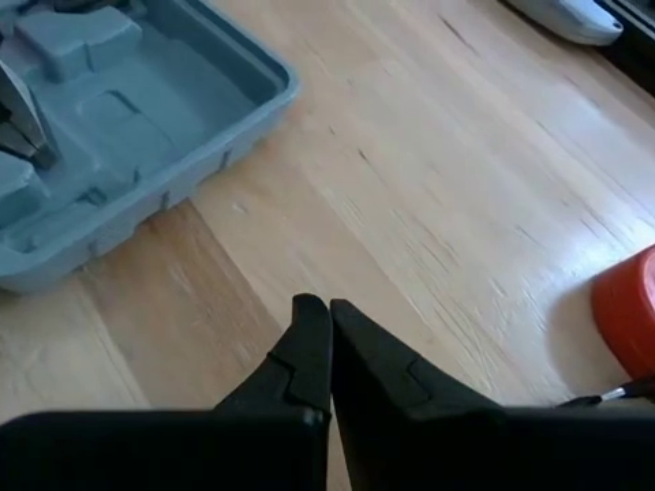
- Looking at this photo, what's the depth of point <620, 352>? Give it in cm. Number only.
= 16.7
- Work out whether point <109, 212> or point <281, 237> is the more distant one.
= point <281, 237>
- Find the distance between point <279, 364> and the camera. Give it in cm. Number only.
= 7.0
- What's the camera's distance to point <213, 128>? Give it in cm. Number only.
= 16.5
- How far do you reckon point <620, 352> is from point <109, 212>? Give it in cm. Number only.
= 18.0
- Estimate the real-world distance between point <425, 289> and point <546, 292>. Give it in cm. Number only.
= 5.2
